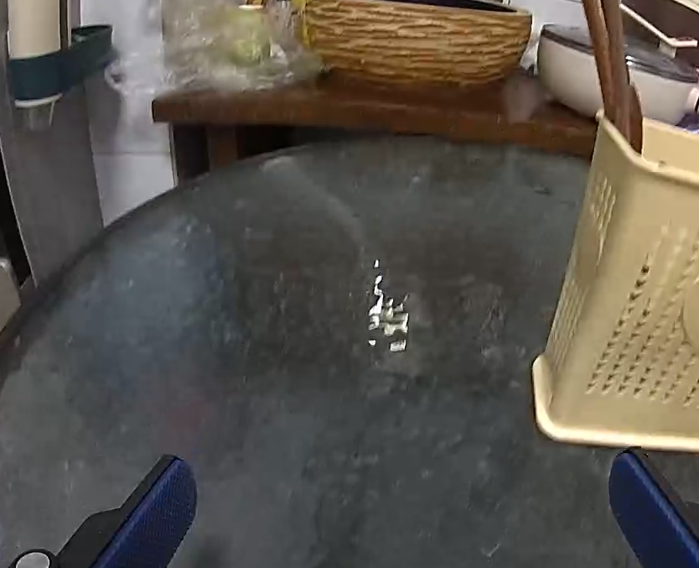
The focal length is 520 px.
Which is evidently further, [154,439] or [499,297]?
[499,297]

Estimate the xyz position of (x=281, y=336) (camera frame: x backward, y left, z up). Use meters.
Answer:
(-0.310, 0.042, -0.032)

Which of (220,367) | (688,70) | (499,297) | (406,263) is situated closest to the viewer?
(220,367)

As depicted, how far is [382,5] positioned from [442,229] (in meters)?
0.412

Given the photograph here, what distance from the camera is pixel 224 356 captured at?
29.4 centimetres

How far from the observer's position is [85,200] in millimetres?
853

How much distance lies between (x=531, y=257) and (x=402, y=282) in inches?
4.49

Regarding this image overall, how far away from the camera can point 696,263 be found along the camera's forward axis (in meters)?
0.171

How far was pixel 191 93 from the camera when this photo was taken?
28.80 inches

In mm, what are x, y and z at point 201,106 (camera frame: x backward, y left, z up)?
(-724, 227, 267)

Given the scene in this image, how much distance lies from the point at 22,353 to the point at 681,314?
1.218 ft

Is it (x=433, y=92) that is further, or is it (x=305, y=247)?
(x=433, y=92)

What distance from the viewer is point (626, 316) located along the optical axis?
195mm

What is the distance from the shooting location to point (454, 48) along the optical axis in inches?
26.56

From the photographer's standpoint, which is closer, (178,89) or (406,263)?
(406,263)

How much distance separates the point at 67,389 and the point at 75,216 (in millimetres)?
675

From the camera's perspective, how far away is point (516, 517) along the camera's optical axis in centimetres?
21.2

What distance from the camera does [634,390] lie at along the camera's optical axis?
221 mm

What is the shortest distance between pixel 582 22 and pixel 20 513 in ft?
4.102

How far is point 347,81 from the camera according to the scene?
77.5 centimetres

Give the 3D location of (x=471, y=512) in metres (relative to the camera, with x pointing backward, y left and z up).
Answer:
(-0.216, -0.055, -0.105)

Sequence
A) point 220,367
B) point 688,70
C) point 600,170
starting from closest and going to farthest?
point 600,170 → point 220,367 → point 688,70

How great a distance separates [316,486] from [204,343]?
12.0 cm
